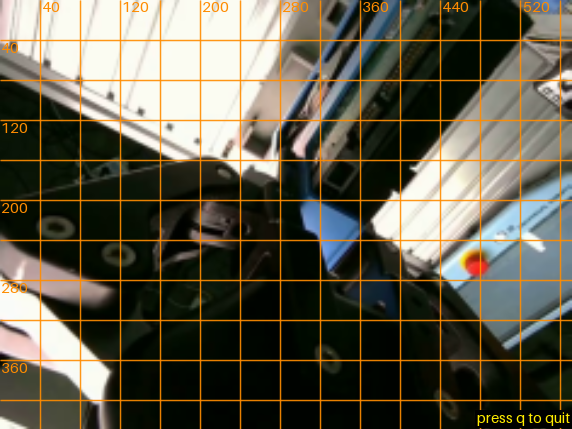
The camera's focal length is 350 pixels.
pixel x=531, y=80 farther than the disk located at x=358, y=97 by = 29.0 centimetres.
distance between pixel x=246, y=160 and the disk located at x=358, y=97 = 36.1 centimetres.
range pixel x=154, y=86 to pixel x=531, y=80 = 46.0 centimetres.
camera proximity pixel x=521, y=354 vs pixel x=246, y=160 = Pixel x=246, y=160.
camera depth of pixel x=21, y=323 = 7.1 centimetres.
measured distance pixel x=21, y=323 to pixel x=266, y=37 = 40.3 centimetres.
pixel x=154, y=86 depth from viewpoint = 43.5 centimetres.
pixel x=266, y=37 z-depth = 40.4 centimetres.
